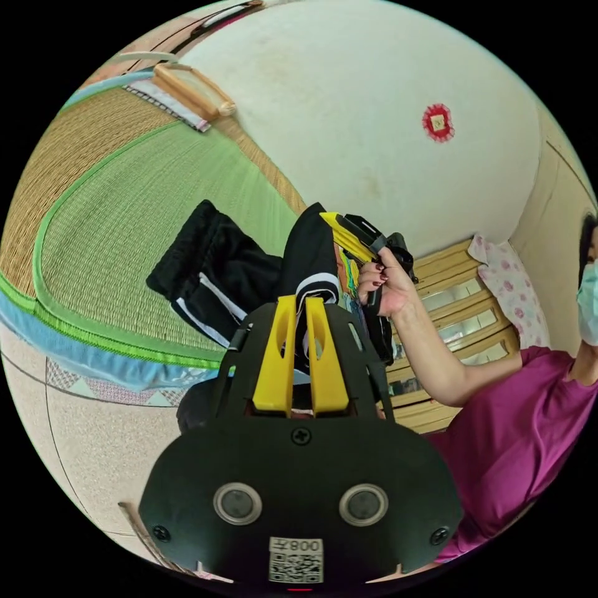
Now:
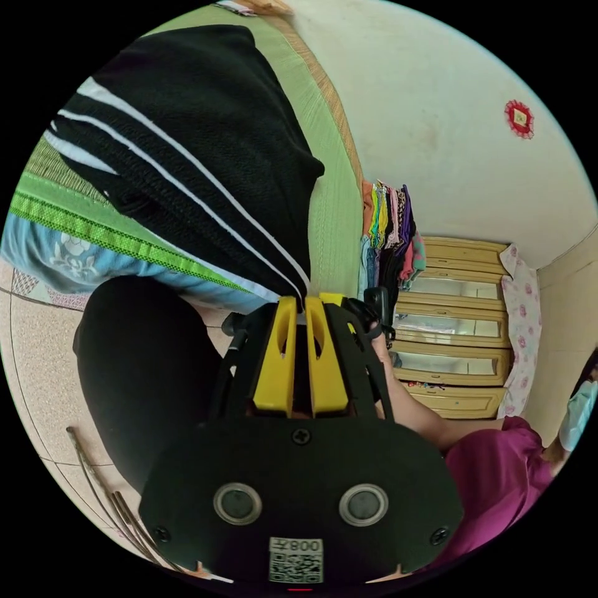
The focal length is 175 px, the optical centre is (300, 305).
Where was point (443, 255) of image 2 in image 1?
[419, 276]
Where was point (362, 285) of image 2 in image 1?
hidden
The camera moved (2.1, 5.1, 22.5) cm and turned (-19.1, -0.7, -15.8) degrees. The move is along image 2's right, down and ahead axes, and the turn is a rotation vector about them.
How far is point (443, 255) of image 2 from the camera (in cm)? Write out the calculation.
Same point in image 1: (419, 276)
Lens distortion: too large to triangulate
Depth ≈ 223.7 cm
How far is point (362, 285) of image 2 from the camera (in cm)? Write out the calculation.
Same point in image 1: hidden, so can't triangulate
Depth ≈ 137.8 cm
